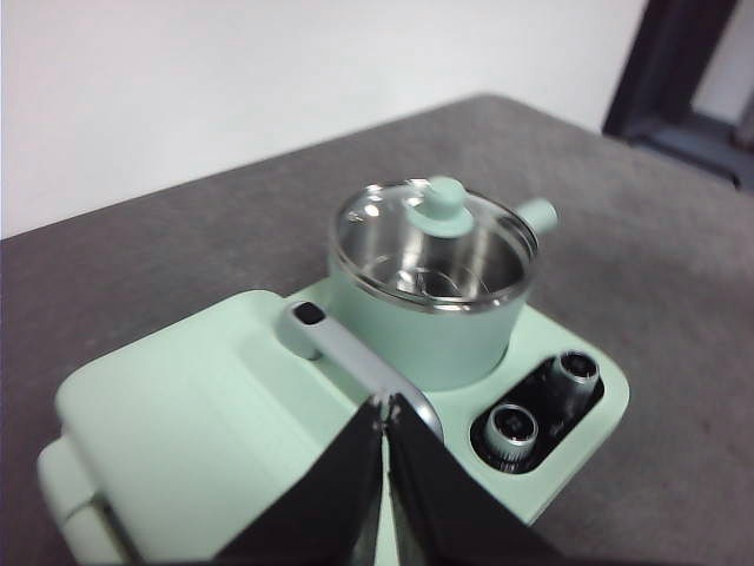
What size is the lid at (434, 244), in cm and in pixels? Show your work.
Actual size ≈ 15.9 cm
Edges: (331, 244), (536, 244)
Size in pixels = 536 − 331 = 205 px
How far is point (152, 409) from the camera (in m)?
0.333
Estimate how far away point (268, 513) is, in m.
0.077
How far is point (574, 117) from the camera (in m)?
1.413
